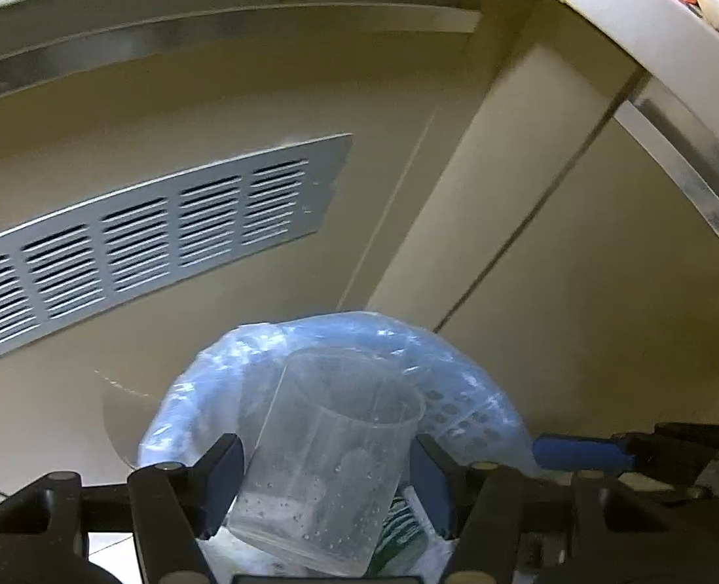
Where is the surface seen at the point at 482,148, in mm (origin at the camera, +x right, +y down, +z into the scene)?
(91, -106, 342)

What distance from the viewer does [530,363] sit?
376 mm

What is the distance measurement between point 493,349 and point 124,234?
0.309m

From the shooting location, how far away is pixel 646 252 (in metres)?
0.260

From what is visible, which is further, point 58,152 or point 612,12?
point 612,12

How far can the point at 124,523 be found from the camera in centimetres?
8.2

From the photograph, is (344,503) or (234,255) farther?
(234,255)

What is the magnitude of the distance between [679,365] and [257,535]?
26.8 centimetres

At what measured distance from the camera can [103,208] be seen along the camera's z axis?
19.1 cm

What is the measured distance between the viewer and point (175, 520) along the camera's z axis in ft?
0.246

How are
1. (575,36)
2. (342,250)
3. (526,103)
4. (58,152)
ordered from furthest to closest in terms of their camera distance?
(342,250) > (526,103) > (575,36) > (58,152)

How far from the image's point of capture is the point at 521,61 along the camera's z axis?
0.931ft

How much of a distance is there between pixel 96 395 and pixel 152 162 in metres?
0.213

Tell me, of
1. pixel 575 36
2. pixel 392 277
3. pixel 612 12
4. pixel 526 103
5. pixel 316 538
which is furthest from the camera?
pixel 392 277

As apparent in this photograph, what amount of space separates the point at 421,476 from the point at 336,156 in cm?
19.5

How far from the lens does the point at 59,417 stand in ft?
0.997

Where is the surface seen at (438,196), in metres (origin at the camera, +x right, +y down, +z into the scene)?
(0.066, -0.080, 0.400)

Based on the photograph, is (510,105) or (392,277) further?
(392,277)

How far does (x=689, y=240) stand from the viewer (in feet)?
0.759

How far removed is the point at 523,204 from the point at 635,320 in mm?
113

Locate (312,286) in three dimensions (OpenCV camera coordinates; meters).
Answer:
(-0.039, -0.005, 0.398)

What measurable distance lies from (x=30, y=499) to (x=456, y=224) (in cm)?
36.7

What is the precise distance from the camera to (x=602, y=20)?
20.3cm
